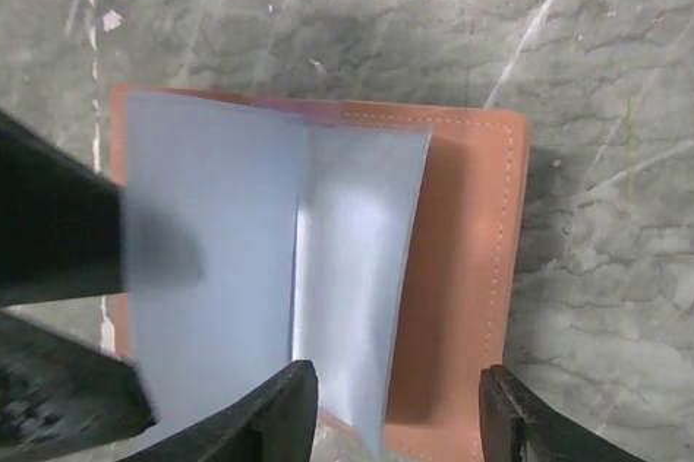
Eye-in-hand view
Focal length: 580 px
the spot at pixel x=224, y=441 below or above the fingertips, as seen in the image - Below
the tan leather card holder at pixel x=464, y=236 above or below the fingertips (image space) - Above
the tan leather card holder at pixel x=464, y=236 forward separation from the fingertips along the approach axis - 2.7 cm
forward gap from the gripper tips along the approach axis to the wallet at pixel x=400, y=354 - 1.5 cm
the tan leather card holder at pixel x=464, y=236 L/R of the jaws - Right
